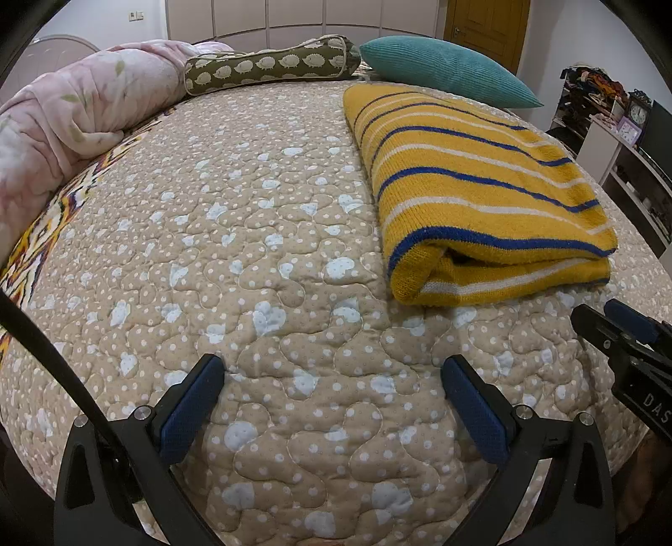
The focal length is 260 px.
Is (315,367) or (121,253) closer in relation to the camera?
(315,367)

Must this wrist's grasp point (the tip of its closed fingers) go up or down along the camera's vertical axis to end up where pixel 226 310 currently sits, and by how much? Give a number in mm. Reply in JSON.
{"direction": "up", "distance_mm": 21}

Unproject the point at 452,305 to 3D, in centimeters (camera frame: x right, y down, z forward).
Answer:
(5.7, 1.2, 11.7)

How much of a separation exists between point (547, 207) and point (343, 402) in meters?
0.169

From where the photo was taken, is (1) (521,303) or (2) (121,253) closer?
(1) (521,303)

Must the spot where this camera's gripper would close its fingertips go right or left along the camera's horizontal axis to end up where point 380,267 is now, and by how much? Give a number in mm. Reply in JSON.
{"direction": "right", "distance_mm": 25}

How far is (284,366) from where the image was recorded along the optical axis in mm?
105

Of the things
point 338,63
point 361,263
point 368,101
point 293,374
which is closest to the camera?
point 293,374

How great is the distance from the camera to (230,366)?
0.338 ft

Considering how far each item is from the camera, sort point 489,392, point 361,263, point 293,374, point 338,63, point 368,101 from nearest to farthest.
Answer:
point 489,392, point 293,374, point 361,263, point 368,101, point 338,63

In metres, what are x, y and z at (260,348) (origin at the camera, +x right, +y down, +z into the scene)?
(-0.033, 0.030, 0.109)

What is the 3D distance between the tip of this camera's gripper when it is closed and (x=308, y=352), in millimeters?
25

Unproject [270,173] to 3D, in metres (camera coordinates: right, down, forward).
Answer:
(-0.054, -0.091, 0.199)

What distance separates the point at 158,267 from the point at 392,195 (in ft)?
0.471

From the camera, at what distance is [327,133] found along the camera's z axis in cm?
24.9

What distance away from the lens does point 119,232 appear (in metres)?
0.157

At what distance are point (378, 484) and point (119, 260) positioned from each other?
0.206 m

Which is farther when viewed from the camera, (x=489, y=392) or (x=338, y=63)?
(x=338, y=63)

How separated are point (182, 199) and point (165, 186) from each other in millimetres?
42

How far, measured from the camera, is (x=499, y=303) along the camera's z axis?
12.2 centimetres

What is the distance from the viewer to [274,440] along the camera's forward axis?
0.085 m

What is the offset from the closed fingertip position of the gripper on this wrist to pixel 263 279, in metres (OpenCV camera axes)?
(-0.037, -0.036, 0.002)

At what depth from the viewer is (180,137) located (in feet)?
0.887

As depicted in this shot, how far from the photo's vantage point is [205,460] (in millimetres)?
76

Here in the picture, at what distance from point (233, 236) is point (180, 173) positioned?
13.1cm

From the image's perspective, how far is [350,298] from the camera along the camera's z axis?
12.6 centimetres

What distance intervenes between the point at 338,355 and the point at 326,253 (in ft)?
0.196
